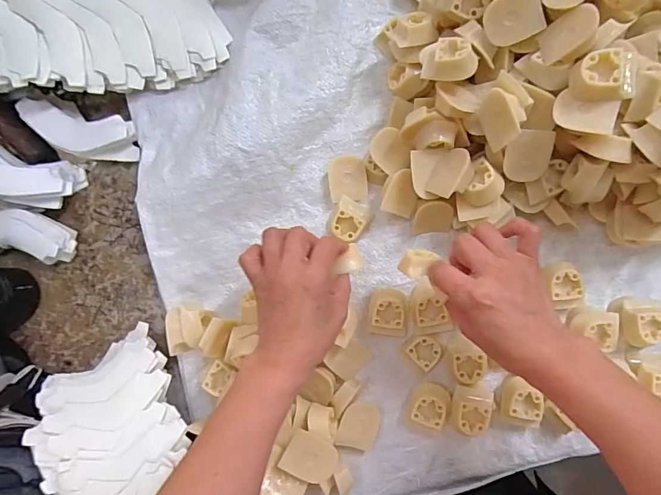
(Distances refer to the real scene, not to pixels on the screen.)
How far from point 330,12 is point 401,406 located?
42.6cm

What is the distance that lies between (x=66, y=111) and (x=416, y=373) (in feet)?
1.56

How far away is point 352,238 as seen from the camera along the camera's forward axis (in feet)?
1.36

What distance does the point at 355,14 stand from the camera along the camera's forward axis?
0.44 metres

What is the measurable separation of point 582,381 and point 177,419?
1.207 feet

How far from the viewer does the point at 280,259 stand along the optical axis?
0.34 metres

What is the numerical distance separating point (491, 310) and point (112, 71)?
1.454 feet

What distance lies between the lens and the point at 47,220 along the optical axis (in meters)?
0.47

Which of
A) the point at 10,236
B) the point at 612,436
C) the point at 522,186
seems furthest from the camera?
the point at 10,236

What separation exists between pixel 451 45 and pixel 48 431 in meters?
0.53

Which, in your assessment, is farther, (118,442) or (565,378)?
(118,442)

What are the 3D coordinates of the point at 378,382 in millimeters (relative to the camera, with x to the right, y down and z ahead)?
(52, 143, 422)

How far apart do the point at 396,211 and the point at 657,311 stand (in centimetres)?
27.7

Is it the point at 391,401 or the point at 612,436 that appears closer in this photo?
the point at 612,436

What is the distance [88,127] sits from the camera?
18.36 inches

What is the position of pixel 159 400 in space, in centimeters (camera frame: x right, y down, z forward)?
(-16.9, 15.4, 42.6)

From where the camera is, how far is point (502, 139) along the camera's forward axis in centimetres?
32.8

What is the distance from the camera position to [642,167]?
312 mm

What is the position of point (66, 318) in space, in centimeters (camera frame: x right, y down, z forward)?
(-28.9, 7.8, 47.9)

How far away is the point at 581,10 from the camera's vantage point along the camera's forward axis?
304 millimetres

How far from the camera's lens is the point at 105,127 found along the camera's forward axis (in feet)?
1.50

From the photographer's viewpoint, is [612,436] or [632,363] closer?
[612,436]

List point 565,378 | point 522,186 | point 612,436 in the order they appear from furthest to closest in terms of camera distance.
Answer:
point 522,186 → point 565,378 → point 612,436
